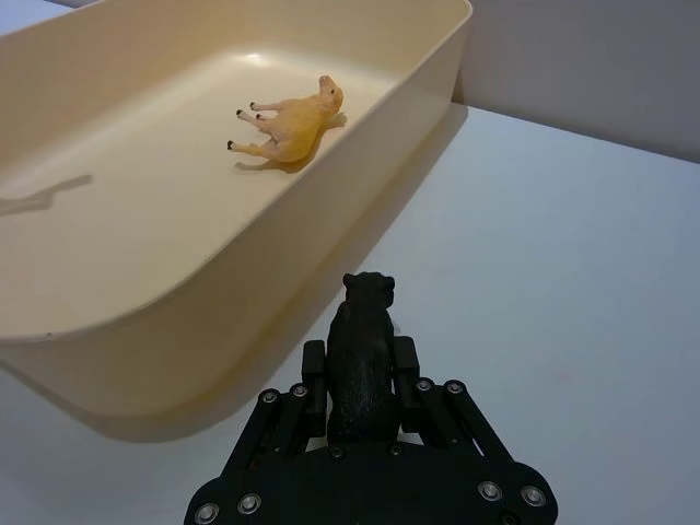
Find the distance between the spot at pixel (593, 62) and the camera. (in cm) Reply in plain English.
The depth is 30.8 cm.
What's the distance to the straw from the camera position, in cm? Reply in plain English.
I don't see the straw anywhere in the frame.
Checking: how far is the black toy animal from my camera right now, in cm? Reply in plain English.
The depth is 16.2 cm.
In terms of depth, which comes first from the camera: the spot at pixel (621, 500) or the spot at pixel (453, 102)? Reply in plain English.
The spot at pixel (621, 500) is nearer the lens.
